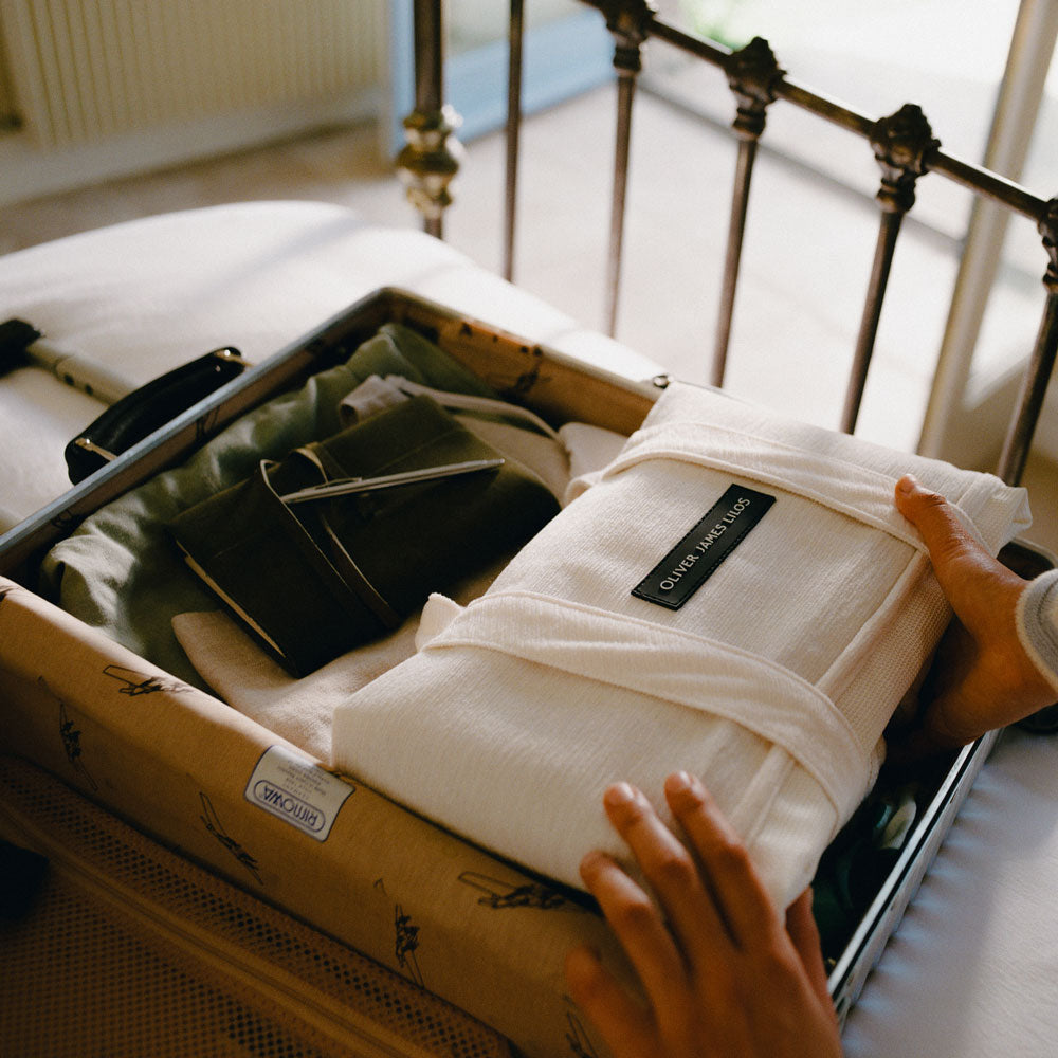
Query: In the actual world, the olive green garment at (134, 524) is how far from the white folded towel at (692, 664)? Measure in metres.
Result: 0.385 metres
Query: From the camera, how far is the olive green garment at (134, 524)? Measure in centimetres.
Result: 108.3 centimetres
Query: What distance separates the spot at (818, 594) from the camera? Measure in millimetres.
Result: 940 millimetres
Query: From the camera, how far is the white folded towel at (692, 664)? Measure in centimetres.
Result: 89.0 centimetres
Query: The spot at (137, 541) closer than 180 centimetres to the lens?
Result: Yes
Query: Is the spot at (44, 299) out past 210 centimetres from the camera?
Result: No
